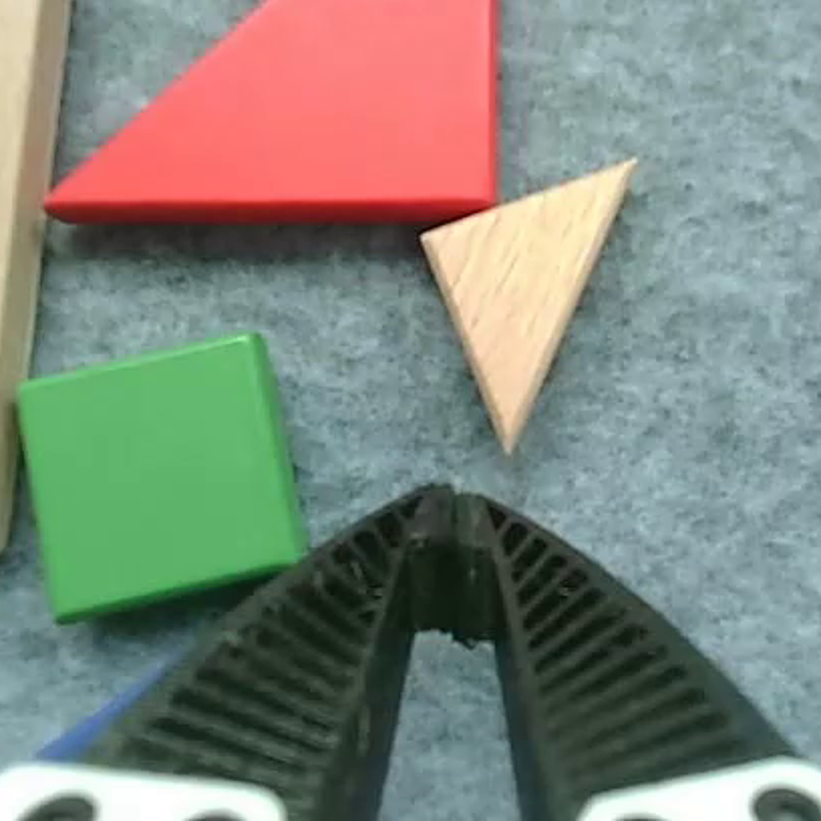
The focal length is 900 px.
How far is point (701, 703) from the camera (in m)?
0.087
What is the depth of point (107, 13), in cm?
14.9
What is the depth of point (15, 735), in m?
0.131
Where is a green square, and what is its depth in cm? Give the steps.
Position in the image: (157, 467)
Endpoints: (33, 505), (289, 449)
Apparent size = sqrt((289 - 33)^2 + (505 - 449)^2) = 262 px
Real size: about 3.6 cm
Depth = focal length * real size / apparent size = 900 * 3.6 / 262 = 12.4 cm
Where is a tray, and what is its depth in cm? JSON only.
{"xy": [3, 216], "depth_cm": 13.4}
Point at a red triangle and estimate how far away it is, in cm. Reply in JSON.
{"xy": [345, 87], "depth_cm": 13.7}
